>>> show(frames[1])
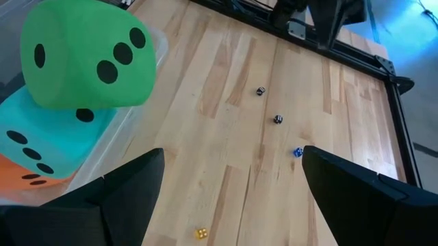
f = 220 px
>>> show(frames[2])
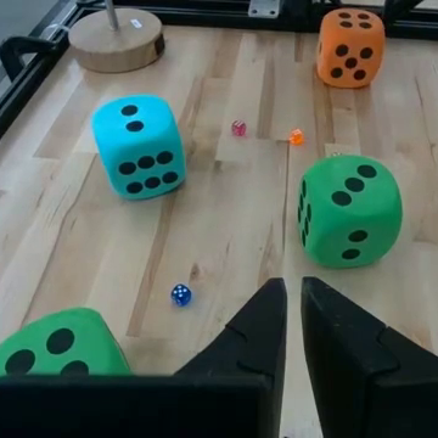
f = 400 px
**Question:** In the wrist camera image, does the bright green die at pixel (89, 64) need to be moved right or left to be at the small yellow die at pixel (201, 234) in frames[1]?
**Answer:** right

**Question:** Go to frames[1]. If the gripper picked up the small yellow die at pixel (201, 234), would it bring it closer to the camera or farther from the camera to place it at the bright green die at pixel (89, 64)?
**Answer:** closer

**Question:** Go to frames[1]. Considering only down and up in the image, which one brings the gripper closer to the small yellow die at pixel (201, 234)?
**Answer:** down

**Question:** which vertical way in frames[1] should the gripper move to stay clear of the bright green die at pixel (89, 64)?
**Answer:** down

